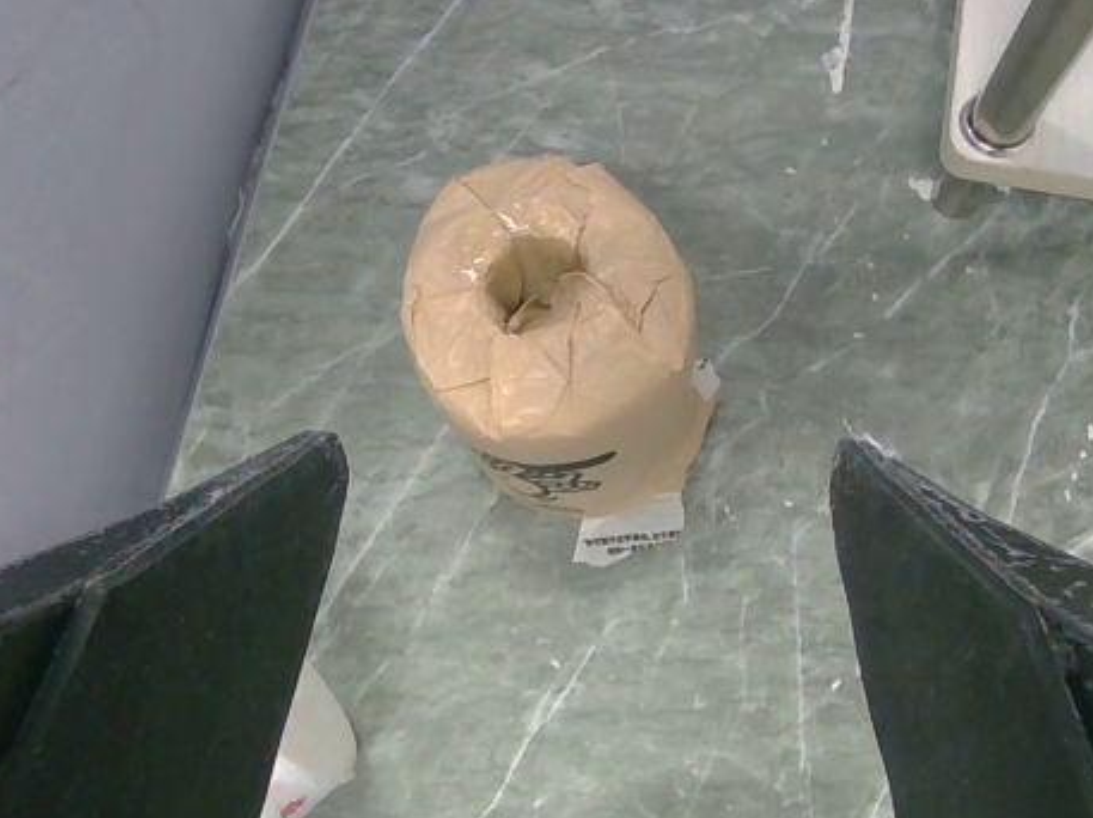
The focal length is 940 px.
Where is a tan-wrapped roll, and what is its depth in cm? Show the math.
Location: (546, 297)
Edge pixels: (427, 382), (691, 290)
Size in the image = √((691 − 427)² + (382 − 290)²) = 280 px
Real size ≈ 9.3 cm
Depth = focal length × real size / size in the image = 940 × 9.3 / 280 = 31.2 cm
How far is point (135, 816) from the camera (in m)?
0.091
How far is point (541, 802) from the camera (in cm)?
37.3
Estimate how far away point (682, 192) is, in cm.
45.3
